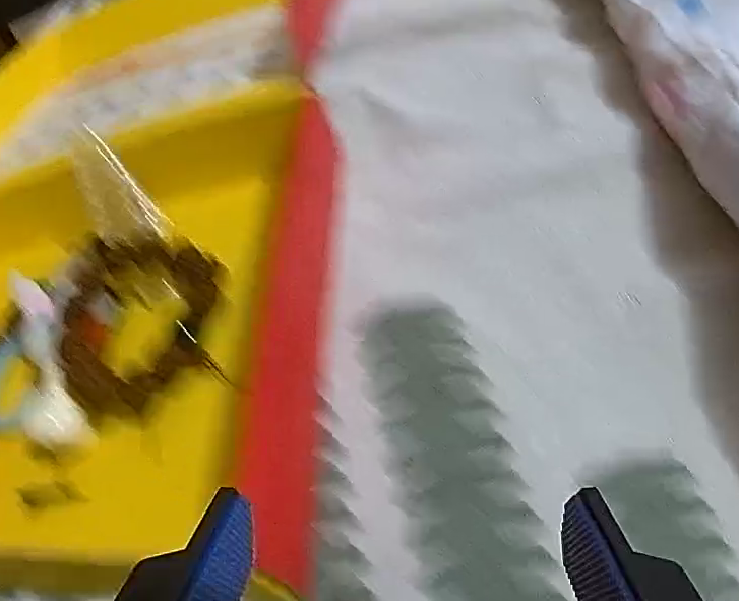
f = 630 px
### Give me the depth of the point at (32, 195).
38.8 centimeters

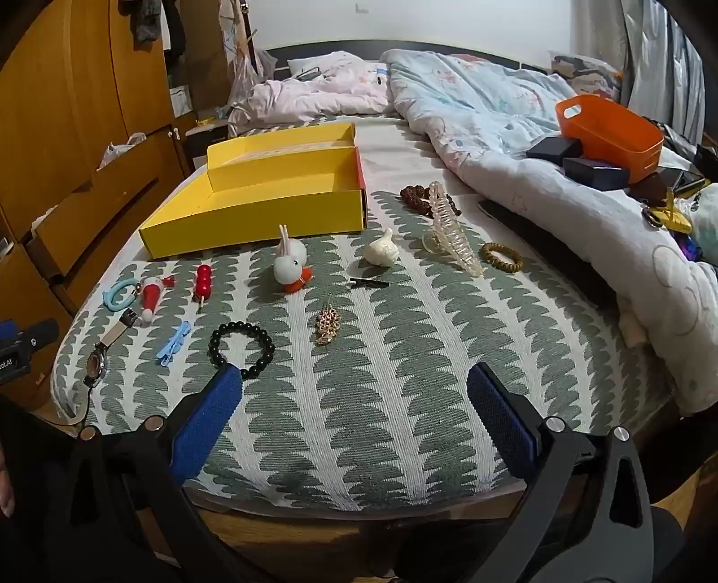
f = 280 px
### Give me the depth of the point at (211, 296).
29.5 centimeters

